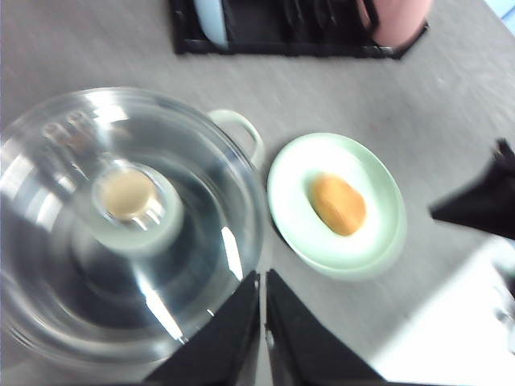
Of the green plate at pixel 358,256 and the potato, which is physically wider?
green plate
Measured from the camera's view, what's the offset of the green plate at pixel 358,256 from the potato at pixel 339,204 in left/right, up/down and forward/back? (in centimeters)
right by 3.2, down by 7.5, forward by 2.4
